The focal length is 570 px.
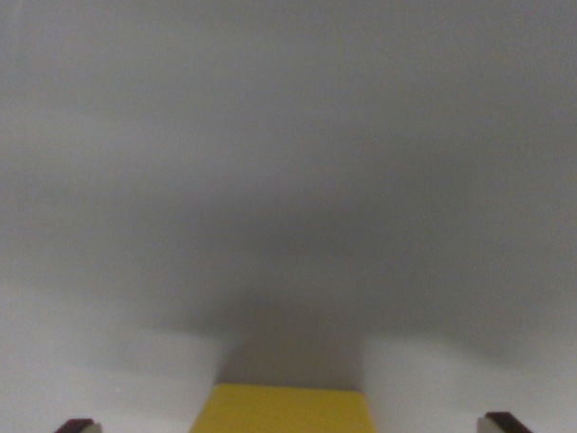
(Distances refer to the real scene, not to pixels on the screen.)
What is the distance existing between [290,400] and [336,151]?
0.227 feet

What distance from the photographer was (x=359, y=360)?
0.164m

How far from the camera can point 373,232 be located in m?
0.163

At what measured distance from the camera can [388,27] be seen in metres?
0.162

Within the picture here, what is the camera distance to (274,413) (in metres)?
0.143

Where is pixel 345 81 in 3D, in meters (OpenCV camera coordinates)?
(0.016, -0.038, 0.162)

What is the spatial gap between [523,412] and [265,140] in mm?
107

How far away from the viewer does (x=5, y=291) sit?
164 millimetres

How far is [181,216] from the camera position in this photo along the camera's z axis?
163 millimetres

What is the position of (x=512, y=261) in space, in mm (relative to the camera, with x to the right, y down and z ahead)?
(63, 13, 163)

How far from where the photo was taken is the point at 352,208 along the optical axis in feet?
0.535

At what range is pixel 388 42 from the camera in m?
0.162

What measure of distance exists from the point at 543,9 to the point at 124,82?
118mm

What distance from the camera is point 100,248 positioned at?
0.164 m

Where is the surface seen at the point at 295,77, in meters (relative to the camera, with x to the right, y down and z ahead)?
(0.002, -0.039, 0.162)

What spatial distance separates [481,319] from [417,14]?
8.7 centimetres
